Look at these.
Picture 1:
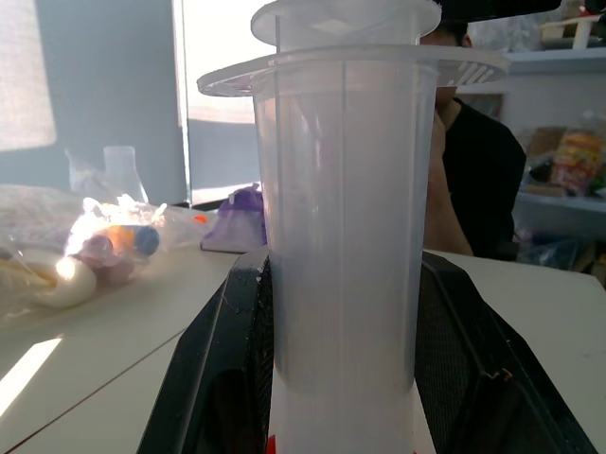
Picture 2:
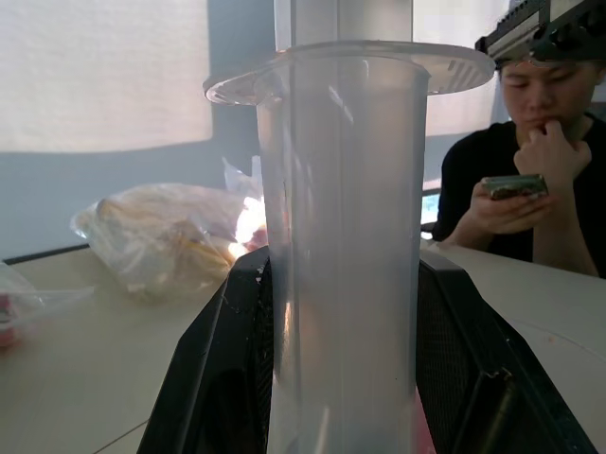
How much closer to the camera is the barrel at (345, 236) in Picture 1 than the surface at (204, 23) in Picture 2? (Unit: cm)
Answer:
76.7
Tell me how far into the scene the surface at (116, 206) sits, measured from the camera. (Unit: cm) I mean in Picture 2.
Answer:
55.1
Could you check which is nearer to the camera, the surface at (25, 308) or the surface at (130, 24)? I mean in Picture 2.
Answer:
surface at (25, 308)
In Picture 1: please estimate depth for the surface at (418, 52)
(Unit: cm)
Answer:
6.5
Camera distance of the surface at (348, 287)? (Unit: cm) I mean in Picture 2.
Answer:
7.8
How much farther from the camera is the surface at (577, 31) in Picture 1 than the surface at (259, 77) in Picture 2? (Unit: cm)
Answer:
109.8
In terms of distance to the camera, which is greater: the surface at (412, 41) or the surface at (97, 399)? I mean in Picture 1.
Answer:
surface at (97, 399)
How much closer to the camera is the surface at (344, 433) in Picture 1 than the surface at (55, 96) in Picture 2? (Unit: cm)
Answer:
59.5
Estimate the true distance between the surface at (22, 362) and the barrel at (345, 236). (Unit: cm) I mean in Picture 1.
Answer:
34.5
